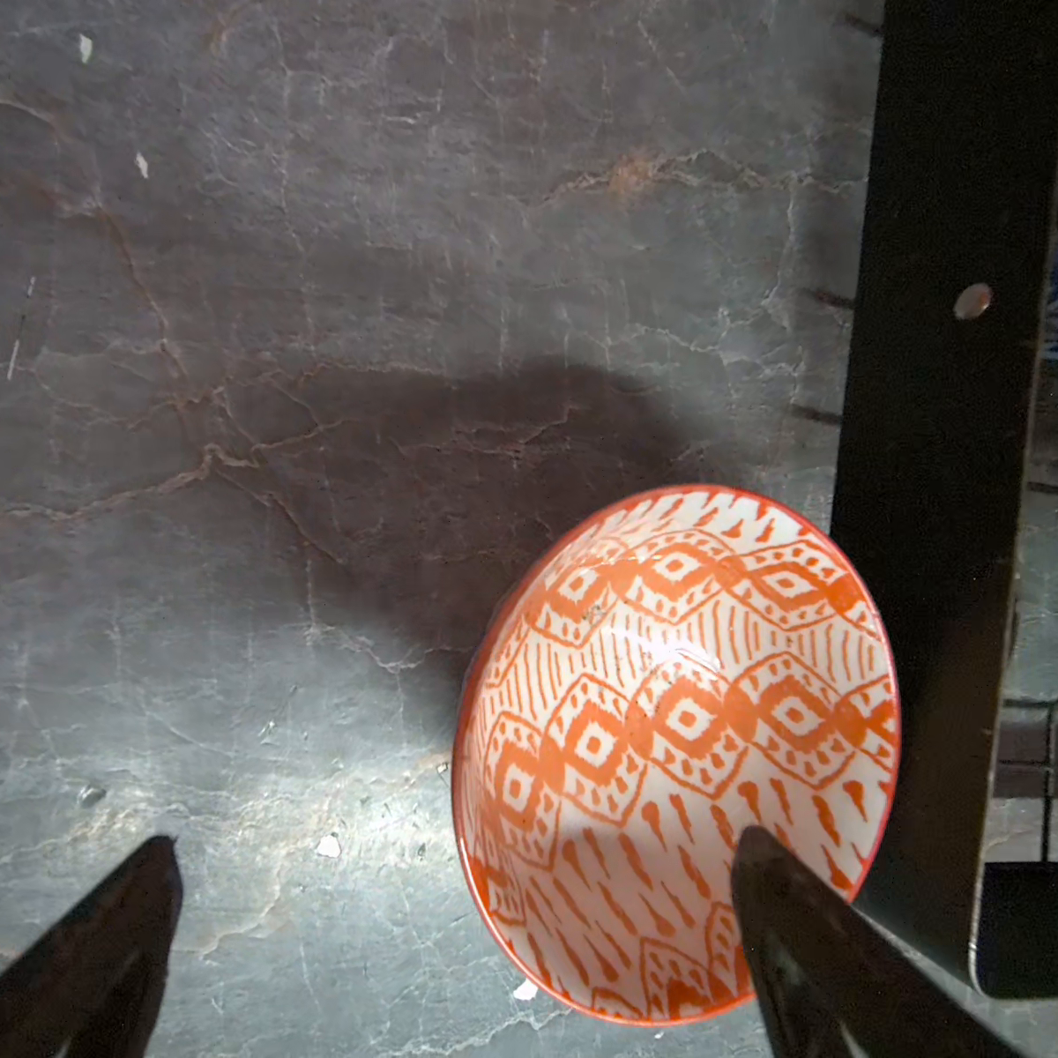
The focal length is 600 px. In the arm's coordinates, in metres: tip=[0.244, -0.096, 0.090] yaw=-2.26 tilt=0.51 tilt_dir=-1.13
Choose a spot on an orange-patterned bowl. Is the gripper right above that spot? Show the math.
Orange-patterned bowl: pixel (683, 685)
Where the gripper would land: (383, 708)
Offset right in the picture ≈ 0.091 m
Offset up in the picture ≈ 0.004 m
Picture right, in the arm's axes = (cos(yaw), sin(yaw)) = (cos(-2.26), sin(-2.26)) = (-0.636, -0.772)
Picture up, in the arm's axes = (-sin(yaw), cos(yaw)) = (0.772, -0.636)
Move = offset right · picture right + offset up · picture up = 0.091 · (-0.636, -0.772) + 0.004 · (0.772, -0.636) = (-0.055, -0.073) m
Goal = tip + move = (0.244, -0.096) + (-0.055, -0.073) = (0.189, -0.169) m
Distance to move = √((-0.055)² + (-0.073)²) = 0.091 m
Lined up (within 0.02 m)? 0.091 ≥ 0.02, so no
